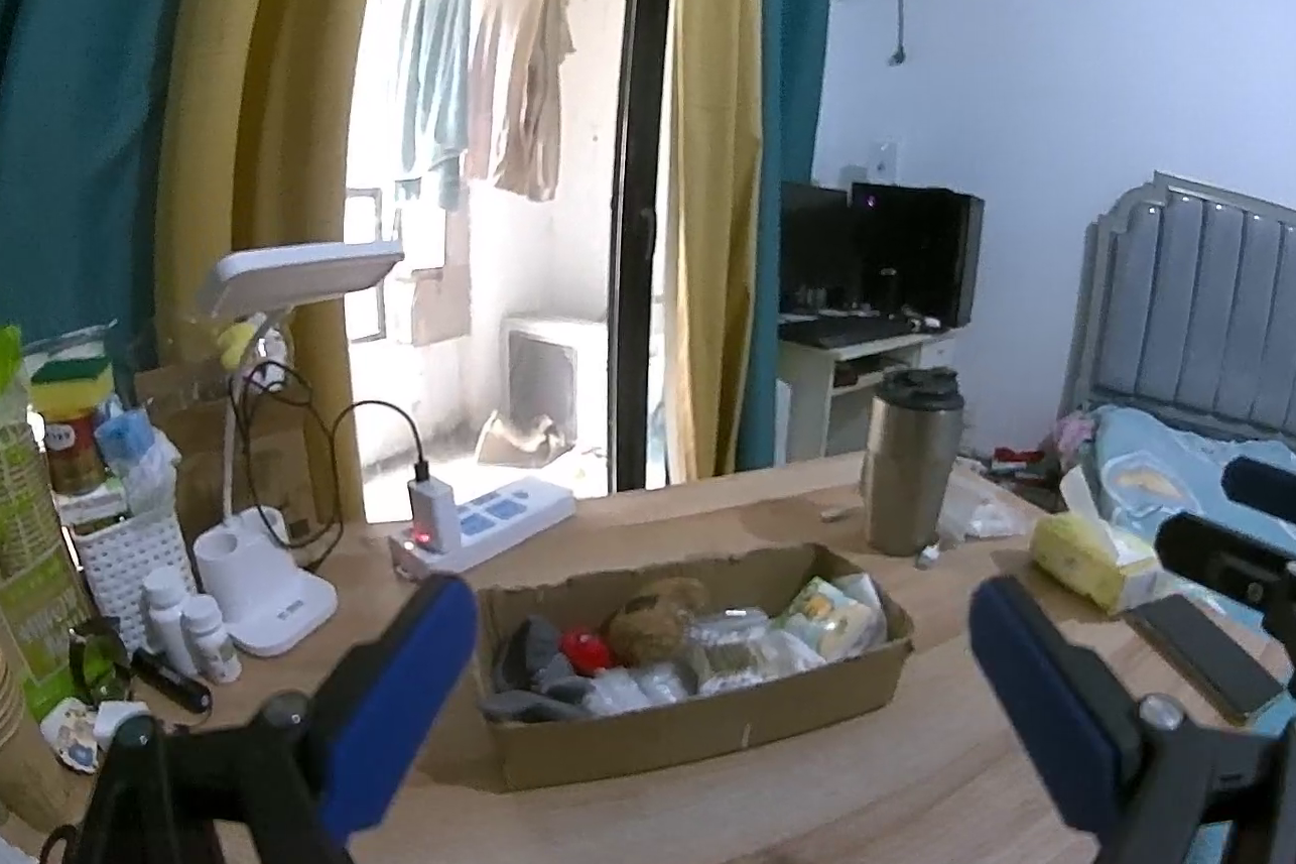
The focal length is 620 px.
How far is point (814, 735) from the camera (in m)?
0.355
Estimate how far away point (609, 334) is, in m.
1.464
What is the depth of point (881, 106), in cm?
210.4
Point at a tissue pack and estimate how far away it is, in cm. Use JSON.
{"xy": [1088, 550], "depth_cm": 46.8}
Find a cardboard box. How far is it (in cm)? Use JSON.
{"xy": [698, 703], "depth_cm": 30.0}
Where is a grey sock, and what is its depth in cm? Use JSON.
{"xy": [537, 665], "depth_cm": 34.6}
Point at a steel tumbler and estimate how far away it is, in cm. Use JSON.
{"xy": [909, 464], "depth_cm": 53.3}
